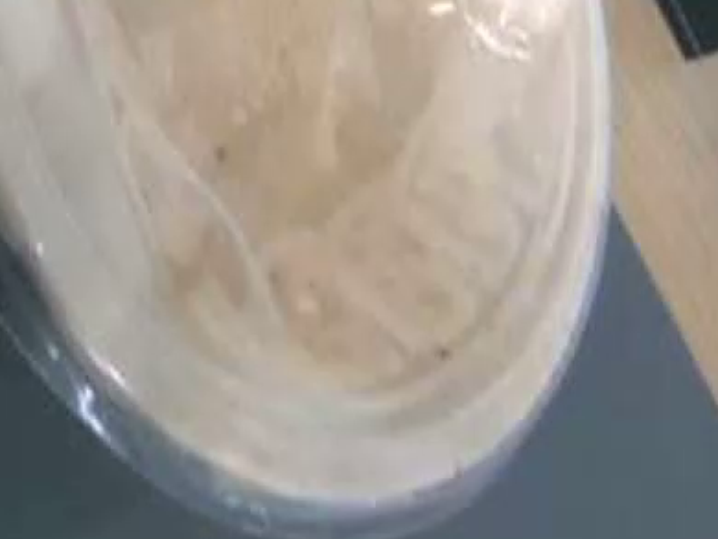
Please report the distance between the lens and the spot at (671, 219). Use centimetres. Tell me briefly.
Looking through the camera, the spot at (671, 219) is about 50.4 cm away.
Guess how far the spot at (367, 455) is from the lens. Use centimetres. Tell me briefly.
The spot at (367, 455) sits 16.3 cm from the camera.
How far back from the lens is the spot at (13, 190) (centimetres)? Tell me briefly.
In this image, the depth of the spot at (13, 190) is roughly 11.5 cm.
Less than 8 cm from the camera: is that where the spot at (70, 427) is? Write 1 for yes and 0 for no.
0
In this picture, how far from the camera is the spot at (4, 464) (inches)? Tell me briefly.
The z-distance from the camera to the spot at (4, 464) is 6.8 in.
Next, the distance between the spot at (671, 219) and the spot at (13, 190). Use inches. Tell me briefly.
distance from the spot at (671, 219) to the spot at (13, 190) is roughly 17.5 in
